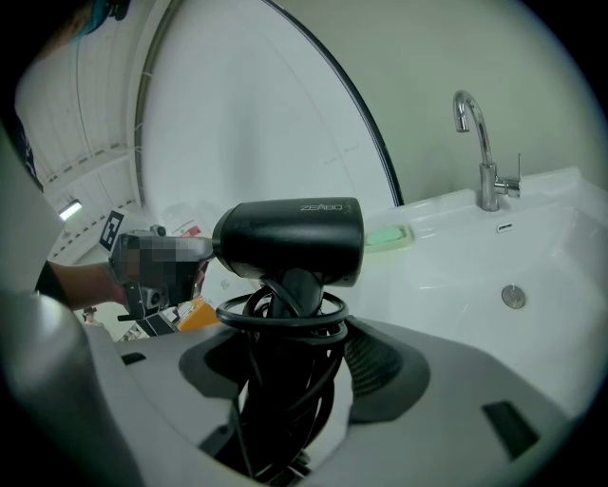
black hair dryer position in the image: <290, 239>
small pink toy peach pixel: No small pink toy peach in this image
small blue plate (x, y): Not found
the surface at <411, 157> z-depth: 36 cm
